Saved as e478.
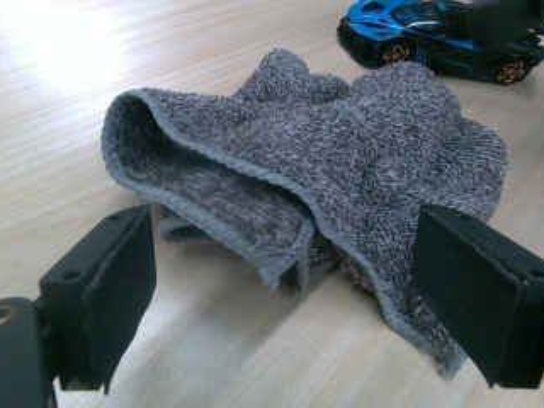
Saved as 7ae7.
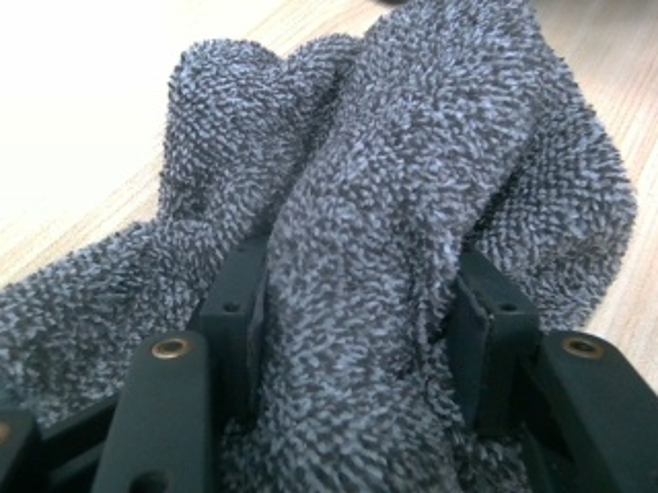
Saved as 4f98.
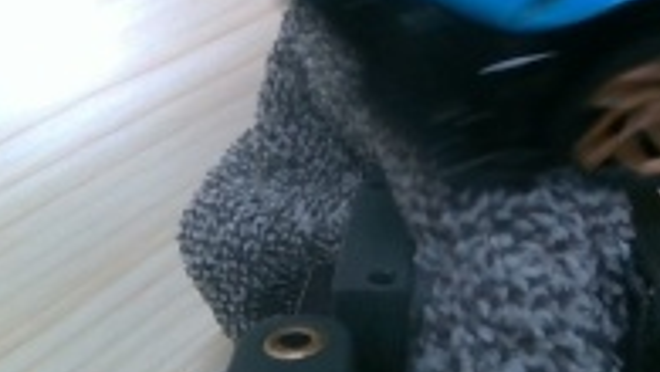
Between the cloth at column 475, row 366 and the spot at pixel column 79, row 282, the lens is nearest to the cloth at column 475, row 366.
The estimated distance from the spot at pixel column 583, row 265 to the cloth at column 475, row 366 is 1.5 centimeters.
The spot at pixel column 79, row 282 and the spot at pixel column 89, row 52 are 7.7 centimeters apart.
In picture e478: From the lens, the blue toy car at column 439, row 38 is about 25.5 centimeters away.
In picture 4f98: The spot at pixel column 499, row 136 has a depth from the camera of 7.3 centimeters.
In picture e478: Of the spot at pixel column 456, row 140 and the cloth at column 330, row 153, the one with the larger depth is the spot at pixel column 456, row 140.
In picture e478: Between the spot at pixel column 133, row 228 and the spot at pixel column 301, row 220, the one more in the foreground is the spot at pixel column 133, row 228.
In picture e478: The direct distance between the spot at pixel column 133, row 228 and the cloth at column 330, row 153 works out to 8.4 centimeters.
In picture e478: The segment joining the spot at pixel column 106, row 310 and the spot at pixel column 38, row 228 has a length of 10.4 centimeters.
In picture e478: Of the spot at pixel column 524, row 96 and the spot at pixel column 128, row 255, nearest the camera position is the spot at pixel column 128, row 255.
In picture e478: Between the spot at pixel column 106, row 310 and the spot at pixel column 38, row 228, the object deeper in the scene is the spot at pixel column 38, row 228.
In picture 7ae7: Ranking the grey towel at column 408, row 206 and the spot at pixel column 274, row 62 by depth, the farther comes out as the spot at pixel column 274, row 62.
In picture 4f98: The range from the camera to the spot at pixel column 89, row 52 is 22.1 centimeters.
